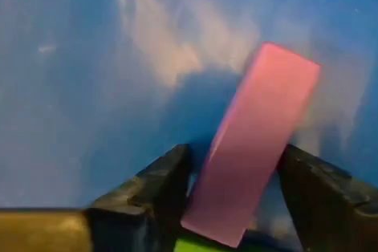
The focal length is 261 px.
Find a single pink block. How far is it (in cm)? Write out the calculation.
Position in the image: (254, 137)
Opposite edges: (205, 236), (293, 52)
Size in the image = √((293 - 205)² + (236 - 52)²) = 204 px
Physical size ≈ 7.6 cm
Distance = focal length · physical size / size in the image = 261 · 7.6 / 204 = 9.7 cm
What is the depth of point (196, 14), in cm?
10.5
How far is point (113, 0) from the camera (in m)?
0.105
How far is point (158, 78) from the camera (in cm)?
10.6
